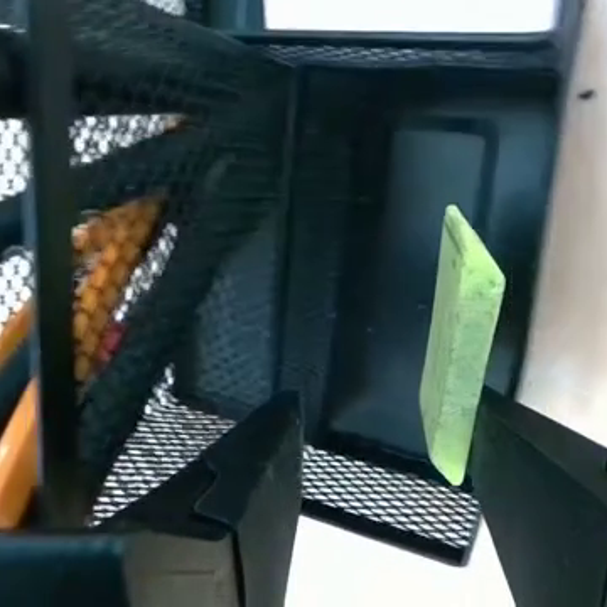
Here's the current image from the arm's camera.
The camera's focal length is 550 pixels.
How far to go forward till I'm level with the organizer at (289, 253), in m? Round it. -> 0.06 m
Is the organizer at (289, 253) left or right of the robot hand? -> left
